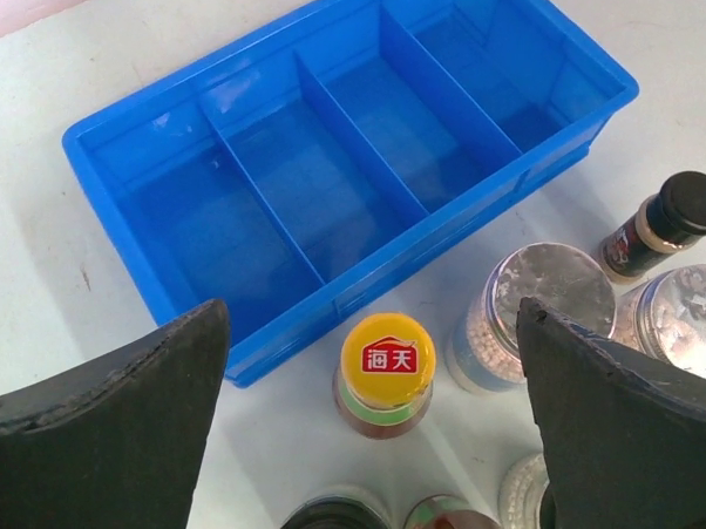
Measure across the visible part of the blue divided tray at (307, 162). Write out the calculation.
Actual span ≈ 20.5 cm
Opposite edges: (274, 23), (434, 257)
Apparent span = √((434 − 274)² + (257 − 23)²) = 283 px
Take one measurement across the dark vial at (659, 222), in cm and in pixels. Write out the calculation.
Actual span ≈ 3.6 cm
Opposite edges: (646, 200), (677, 251)
Apparent span = √((677 − 646)² + (251 − 200)²) = 60 px
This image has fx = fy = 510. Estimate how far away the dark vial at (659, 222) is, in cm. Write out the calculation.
Distance from the camera = focal length × actual span ÷ apparent span = 510 × 3.6 ÷ 60 = 30.6 cm
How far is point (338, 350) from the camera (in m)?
0.363
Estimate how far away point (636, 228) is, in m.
0.327
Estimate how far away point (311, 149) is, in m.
0.417
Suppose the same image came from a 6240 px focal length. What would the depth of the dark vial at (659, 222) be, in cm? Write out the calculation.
Distance from the camera = focal length × actual span ÷ apparent span = 6240 × 3.6 ÷ 60 = 374.4 cm
